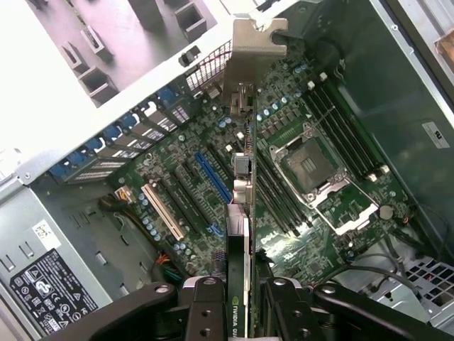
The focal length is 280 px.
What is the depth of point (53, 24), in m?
0.39
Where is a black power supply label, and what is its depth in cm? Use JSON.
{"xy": [55, 300], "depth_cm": 23.6}
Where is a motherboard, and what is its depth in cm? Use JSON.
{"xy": [330, 195], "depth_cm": 37.4}
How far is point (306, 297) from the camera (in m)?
0.10
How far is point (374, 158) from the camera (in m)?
0.38
